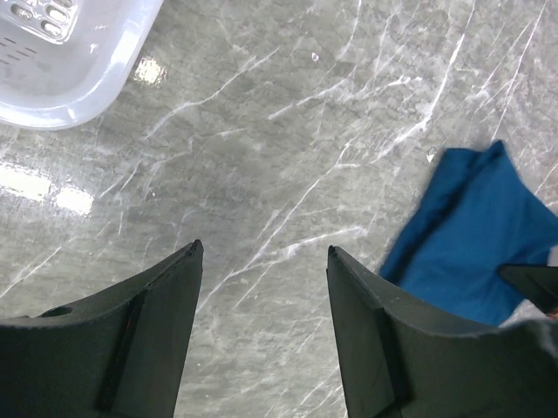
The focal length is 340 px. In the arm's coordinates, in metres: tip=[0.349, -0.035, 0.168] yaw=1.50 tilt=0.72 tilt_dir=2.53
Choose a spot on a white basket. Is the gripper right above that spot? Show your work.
White basket: at (68, 51)
Spot straight below the gripper: (195, 184)
Offset right in the image ≈ -0.080 m
Offset up in the image ≈ 0.096 m
Image right, in the arm's axes = (cos(yaw), sin(yaw)) = (cos(1.50), sin(1.50)) = (0.071, 0.997)
Image up, in the arm's axes = (-sin(yaw), cos(yaw)) = (-0.997, 0.071)
Move = offset right × image right + offset up × image up = -0.080 × (0.071, 0.997) + 0.096 × (-0.997, 0.071) = (-0.101, -0.073) m
New position = tip + move = (0.349, -0.035) + (-0.101, -0.073) = (0.248, -0.108) m
Distance to move = √((-0.101)² + (-0.073)²) = 0.125 m
Lined up (within 0.02 m)? 0.125 ≥ 0.02, so no
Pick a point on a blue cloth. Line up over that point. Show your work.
Blue cloth: at (477, 221)
Spot straight below the gripper: (195, 184)
Offset right in the image ≈ 0.342 m
Offset up in the image ≈ -0.069 m
Image right, in the arm's axes = (cos(yaw), sin(yaw)) = (cos(1.50), sin(1.50)) = (0.071, 0.997)
Image up, in the arm's axes = (-sin(yaw), cos(yaw)) = (-0.997, 0.071)
Move = offset right × image right + offset up × image up = 0.342 × (0.071, 0.997) + (-0.069) × (-0.997, 0.071) = (0.093, 0.336) m
New position = tip + move = (0.349, -0.035) + (0.093, 0.336) = (0.442, 0.301) m
Distance to move = √(0.093² + 0.336²) = 0.349 m
Lined up before moving (within 0.02 m)? 0.349 ≥ 0.02, so no
